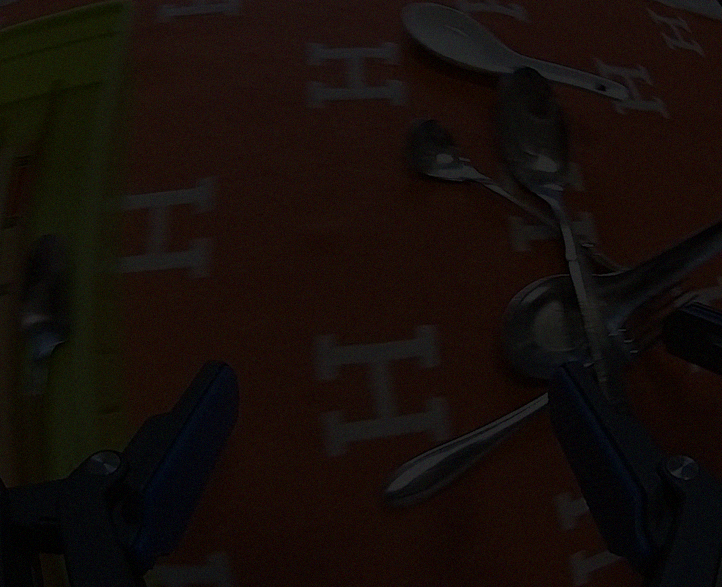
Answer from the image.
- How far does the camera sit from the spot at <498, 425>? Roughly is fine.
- approximately 174 mm
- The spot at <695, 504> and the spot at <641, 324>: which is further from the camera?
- the spot at <641, 324>
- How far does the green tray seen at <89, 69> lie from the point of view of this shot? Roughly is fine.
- approximately 189 mm
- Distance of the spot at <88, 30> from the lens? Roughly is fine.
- approximately 169 mm
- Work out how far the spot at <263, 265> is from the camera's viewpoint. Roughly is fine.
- approximately 186 mm
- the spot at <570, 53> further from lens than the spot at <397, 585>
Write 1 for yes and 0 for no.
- 1
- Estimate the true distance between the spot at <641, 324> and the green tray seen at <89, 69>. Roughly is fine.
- approximately 291 mm
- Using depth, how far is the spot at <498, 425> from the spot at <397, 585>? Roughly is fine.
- approximately 74 mm
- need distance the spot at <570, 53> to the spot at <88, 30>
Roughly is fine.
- approximately 269 mm
